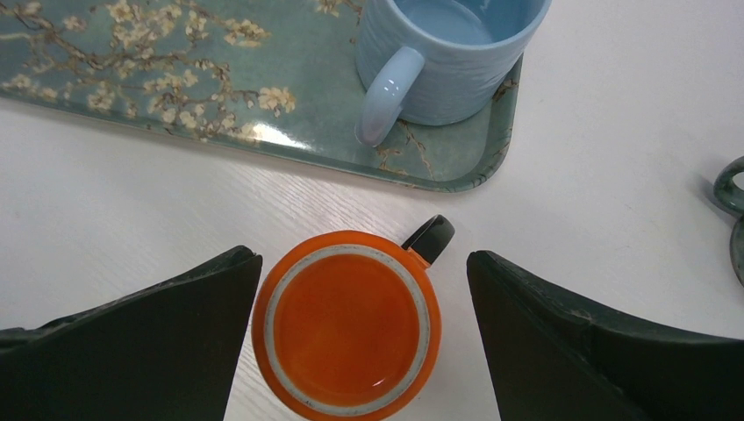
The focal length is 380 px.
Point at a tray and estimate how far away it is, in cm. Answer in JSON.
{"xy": [223, 72], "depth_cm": 25.6}
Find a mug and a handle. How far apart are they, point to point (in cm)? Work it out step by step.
Mug: at (440, 47), depth ≈ 17.7 cm
Handle: at (396, 76), depth ≈ 18.0 cm
Difference in the image plane ≈ 2.4 cm
Depth difference = 18.0 − 17.7 = 0.3 cm
Straight-line distance = √(difference in the image plane² + depth difference²) = √(2.4² + 0.3²) = 2.4 cm
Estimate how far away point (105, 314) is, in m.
0.076
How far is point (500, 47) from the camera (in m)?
0.179
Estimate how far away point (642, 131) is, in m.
0.273
